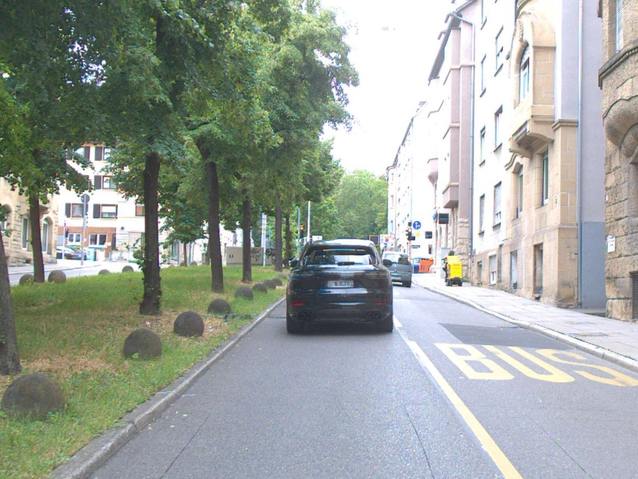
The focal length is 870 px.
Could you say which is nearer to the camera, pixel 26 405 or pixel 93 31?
pixel 26 405

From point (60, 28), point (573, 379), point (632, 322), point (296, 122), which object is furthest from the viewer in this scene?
point (296, 122)

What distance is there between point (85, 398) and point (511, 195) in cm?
2797

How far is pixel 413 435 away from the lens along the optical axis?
717 centimetres

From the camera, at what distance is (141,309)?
53.3ft

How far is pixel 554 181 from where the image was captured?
27.1 metres

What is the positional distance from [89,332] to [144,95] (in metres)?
3.42

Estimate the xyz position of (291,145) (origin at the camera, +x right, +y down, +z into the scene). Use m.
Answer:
(-0.71, -2.31, 22.47)

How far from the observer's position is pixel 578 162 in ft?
85.8

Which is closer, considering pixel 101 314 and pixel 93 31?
pixel 93 31

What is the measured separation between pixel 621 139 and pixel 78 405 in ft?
50.2

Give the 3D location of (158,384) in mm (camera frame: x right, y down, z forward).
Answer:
(-1627, 1410, 8925)

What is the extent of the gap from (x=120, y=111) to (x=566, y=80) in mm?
16534

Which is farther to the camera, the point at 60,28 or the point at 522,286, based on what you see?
the point at 522,286

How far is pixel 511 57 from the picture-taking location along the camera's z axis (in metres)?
30.7

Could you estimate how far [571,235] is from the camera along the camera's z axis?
25927 millimetres

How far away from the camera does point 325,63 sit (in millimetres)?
23078

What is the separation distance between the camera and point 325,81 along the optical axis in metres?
23.3

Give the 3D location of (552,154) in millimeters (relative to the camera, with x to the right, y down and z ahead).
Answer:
(7439, -2559, 27341)

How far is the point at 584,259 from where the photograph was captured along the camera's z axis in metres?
25.9

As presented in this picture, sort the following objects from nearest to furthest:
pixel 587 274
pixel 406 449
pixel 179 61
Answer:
pixel 406 449
pixel 179 61
pixel 587 274

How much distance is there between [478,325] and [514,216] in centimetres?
1566

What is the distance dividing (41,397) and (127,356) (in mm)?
3845
